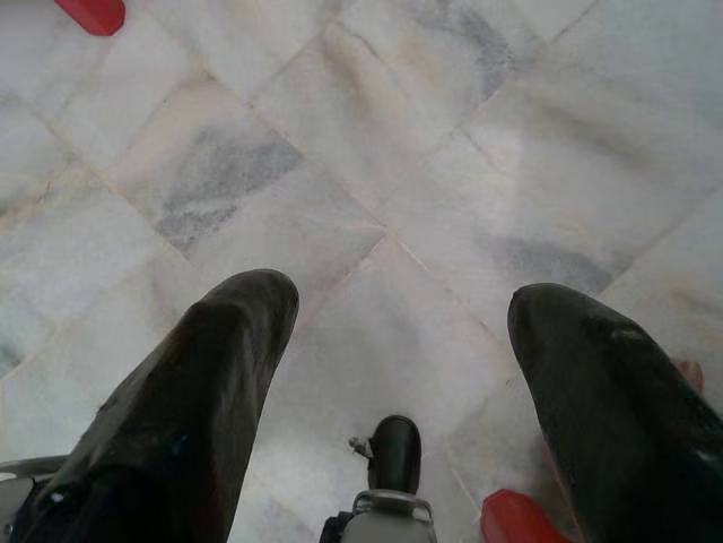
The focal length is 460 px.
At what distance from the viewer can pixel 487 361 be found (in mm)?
649

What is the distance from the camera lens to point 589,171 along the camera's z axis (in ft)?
2.19

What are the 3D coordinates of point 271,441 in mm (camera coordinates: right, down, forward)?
(-137, 258, 658)

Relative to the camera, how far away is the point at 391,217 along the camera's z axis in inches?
26.97

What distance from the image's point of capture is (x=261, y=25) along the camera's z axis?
75.2 centimetres

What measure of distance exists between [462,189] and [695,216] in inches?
13.16

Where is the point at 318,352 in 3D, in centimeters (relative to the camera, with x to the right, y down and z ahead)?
(-7.0, 12.9, 67.1)

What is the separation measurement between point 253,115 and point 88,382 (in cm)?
50.0

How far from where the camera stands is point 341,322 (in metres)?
0.68

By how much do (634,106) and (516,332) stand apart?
726 mm

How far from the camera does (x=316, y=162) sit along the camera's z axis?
706 millimetres

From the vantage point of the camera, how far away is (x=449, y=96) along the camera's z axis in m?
0.70

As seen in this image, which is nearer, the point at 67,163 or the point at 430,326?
the point at 430,326

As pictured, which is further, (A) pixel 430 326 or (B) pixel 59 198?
(B) pixel 59 198

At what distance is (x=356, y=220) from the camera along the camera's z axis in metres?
0.69

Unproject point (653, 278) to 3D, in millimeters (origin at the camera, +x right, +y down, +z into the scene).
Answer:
(414, 19, 643)

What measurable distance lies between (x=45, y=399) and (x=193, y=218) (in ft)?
1.23

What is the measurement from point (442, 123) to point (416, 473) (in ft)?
1.69

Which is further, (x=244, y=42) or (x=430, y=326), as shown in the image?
(x=244, y=42)

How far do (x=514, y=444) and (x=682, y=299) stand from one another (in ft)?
1.04

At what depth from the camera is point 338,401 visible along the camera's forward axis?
2.160ft
